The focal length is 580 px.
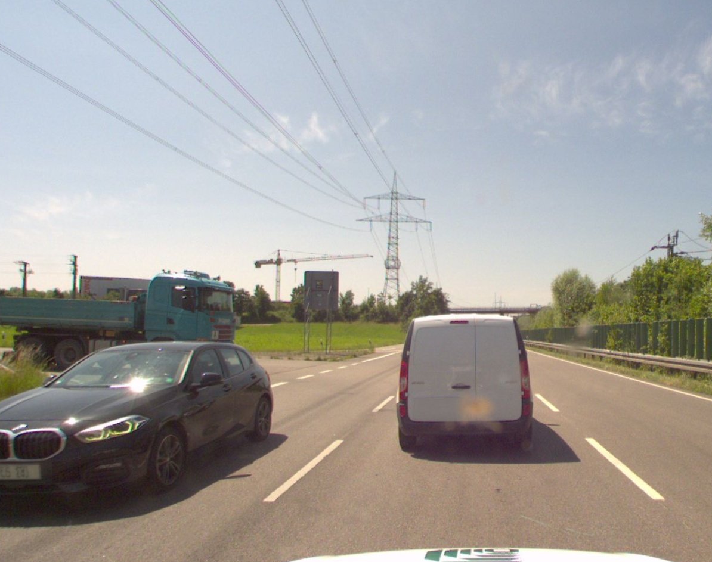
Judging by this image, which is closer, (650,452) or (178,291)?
(650,452)

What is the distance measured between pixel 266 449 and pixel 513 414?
3.32 meters

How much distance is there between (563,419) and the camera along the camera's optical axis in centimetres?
921

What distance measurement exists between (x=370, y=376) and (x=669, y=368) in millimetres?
10349

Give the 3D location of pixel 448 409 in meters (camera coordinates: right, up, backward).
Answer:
(1.16, -1.58, -6.97)

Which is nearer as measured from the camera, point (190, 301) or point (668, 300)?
point (190, 301)

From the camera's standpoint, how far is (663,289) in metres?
25.9

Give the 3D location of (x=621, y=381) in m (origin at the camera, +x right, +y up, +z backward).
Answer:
(8.28, -3.06, -16.66)

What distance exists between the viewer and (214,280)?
22073mm

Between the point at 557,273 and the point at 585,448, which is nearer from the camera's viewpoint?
the point at 585,448

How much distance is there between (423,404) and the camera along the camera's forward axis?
7035mm

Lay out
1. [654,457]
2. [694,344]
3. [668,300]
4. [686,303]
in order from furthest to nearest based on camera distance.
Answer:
[668,300] > [686,303] > [694,344] > [654,457]

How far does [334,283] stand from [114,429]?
3294 cm

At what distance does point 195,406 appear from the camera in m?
6.87

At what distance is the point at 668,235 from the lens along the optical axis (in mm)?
43499

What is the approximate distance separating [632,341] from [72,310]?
20.5 m

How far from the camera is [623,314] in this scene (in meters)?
30.0

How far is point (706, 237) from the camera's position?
18.3m

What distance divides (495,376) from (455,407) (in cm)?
62

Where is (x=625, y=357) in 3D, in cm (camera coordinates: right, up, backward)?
(1097, -304, -2185)

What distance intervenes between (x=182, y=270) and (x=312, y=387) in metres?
7.39

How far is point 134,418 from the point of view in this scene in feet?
21.6

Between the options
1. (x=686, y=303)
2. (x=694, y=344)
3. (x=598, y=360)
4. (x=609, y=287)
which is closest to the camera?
(x=694, y=344)
